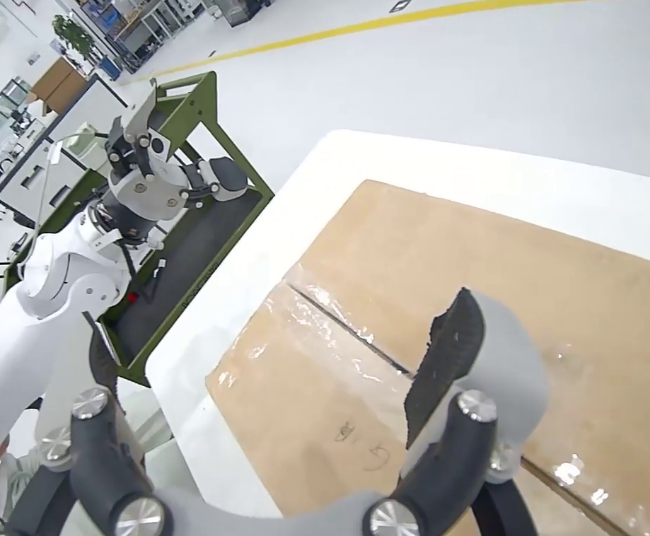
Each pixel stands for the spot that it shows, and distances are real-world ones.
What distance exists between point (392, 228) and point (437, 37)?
2.018 meters

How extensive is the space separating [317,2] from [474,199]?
3.343 m

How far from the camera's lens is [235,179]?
14.52 inches

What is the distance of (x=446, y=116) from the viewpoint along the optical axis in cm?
149.1

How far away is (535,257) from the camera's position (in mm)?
209

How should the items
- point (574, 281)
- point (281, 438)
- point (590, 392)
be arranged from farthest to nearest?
point (281, 438)
point (574, 281)
point (590, 392)

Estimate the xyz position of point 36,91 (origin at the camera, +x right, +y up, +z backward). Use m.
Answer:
(-1.113, 0.693, -1.165)

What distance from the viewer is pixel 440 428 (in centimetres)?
7.5

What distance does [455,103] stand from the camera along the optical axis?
4.947ft

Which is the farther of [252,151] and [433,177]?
[252,151]

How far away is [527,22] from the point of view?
1.566 metres

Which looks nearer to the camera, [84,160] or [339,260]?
[339,260]

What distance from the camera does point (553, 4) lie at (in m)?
1.555

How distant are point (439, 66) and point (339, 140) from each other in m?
1.364

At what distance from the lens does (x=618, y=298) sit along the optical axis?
0.584ft

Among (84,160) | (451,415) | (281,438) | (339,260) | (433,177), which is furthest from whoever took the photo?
(84,160)

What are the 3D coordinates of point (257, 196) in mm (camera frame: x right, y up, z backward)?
(-206, 210, -990)

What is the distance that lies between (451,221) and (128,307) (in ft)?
3.464

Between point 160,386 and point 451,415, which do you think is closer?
point 451,415

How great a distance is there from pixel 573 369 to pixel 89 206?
41.2 centimetres

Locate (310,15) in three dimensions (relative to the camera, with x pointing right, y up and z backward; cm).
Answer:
(-12.7, 209.3, -286.2)

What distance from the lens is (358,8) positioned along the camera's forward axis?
2.484 meters

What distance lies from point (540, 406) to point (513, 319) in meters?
0.022
